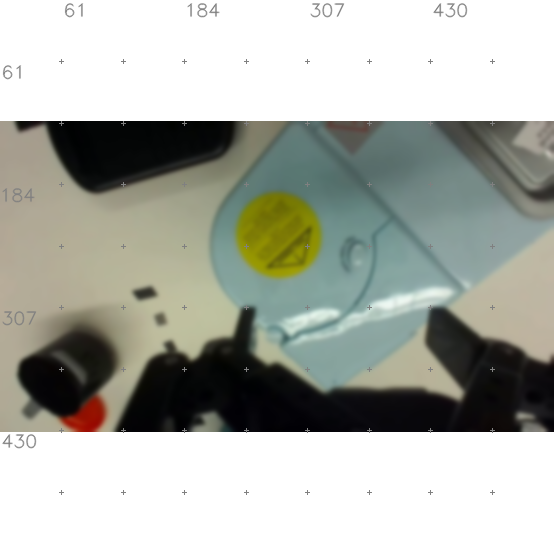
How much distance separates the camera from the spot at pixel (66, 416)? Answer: 0.488 m
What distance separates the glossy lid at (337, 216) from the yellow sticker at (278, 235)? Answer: 0.045 m
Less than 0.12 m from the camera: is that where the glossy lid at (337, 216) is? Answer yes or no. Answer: No
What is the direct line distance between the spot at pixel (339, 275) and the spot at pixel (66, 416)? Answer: 0.496 m
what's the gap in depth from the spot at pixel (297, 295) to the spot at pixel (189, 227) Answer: 0.217 m
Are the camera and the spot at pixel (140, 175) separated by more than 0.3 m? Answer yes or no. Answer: Yes
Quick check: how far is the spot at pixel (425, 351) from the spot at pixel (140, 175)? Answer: 0.471 m
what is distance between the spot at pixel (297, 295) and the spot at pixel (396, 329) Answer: 0.081 m
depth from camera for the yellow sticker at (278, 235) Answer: 0.238 m
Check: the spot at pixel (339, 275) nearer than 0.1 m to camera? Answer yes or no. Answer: No
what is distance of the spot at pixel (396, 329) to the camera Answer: 0.245 m
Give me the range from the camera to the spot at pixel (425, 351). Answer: 0.465 m
